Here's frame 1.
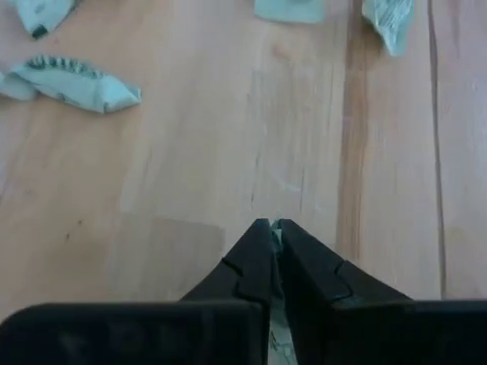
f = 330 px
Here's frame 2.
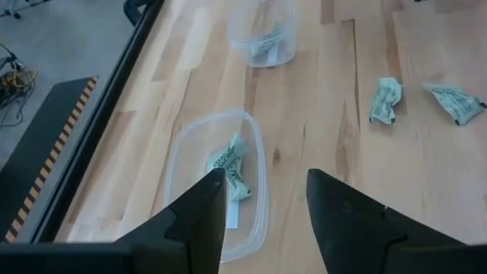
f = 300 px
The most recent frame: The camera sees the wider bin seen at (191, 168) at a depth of 34.9 cm.
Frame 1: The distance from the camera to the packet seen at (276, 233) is 9.5 cm.
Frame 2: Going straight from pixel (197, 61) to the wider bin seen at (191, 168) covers 18.1 cm.
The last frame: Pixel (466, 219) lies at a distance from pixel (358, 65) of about 18.6 cm.
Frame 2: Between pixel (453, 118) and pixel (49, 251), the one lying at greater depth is pixel (453, 118).
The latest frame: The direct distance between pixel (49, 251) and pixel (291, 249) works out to 25.2 cm.
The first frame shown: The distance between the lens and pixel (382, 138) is 14.6 cm.
